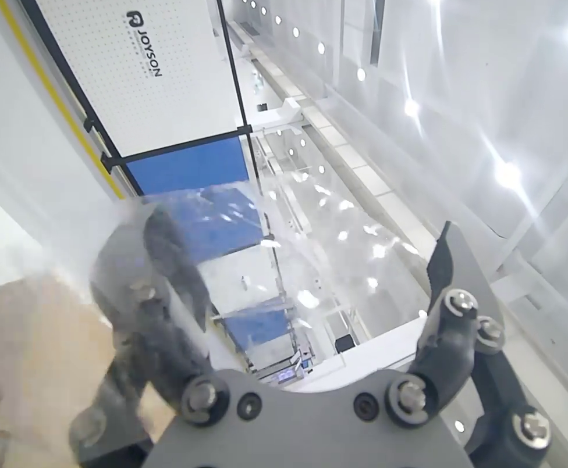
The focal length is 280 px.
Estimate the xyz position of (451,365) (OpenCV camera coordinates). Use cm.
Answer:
(4.1, 3.3, 6.7)

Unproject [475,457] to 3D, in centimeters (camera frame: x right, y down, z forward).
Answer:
(4.5, 5.4, 6.2)

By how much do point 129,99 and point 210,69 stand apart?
0.61 m

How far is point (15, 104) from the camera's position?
1389 mm

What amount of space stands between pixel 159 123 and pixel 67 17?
788 millimetres

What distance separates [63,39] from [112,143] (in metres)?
0.71

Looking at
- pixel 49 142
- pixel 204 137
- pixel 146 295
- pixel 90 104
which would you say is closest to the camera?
pixel 146 295

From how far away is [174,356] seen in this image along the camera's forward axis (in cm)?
7.3

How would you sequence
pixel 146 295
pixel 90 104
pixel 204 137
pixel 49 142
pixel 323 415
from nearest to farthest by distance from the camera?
pixel 323 415 < pixel 146 295 < pixel 49 142 < pixel 90 104 < pixel 204 137

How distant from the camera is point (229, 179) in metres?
2.63

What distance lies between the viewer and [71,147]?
180.8 centimetres

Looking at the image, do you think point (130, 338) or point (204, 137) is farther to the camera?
point (204, 137)

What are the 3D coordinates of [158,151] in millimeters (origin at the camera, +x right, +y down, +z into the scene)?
(-1013, -670, 2268)

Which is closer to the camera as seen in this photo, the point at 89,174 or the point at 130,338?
the point at 130,338

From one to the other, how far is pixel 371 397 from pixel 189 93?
7.650 feet

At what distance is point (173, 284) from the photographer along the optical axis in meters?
0.09

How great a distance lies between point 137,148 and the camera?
2.21 meters

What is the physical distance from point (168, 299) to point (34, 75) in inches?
88.10

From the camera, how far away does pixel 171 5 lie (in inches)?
63.49

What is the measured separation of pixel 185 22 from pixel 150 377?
2220 mm

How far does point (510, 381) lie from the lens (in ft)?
0.22

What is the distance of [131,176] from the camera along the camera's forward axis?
237.1cm

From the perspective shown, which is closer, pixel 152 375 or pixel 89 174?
pixel 152 375
